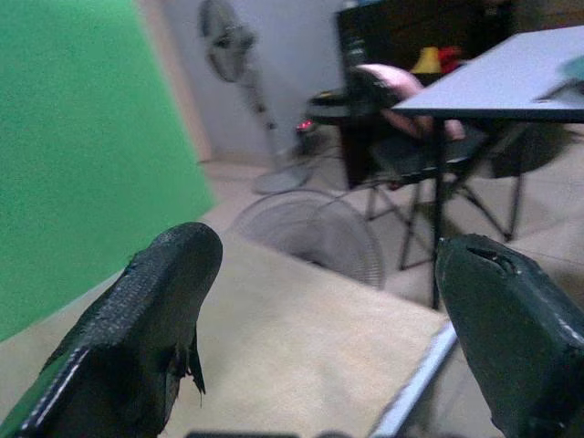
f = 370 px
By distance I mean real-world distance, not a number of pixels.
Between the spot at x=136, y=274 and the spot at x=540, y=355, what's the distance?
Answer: 7.3 centimeters.
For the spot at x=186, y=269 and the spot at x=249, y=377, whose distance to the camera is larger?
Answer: The spot at x=249, y=377.
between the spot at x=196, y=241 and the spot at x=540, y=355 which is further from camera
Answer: The spot at x=196, y=241.
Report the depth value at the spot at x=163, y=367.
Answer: 7.0 centimeters.
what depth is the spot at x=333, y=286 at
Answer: 33.5 centimeters.
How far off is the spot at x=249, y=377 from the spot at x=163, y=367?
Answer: 22.5 centimeters.
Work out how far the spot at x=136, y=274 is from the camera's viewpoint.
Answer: 6.9 centimeters.
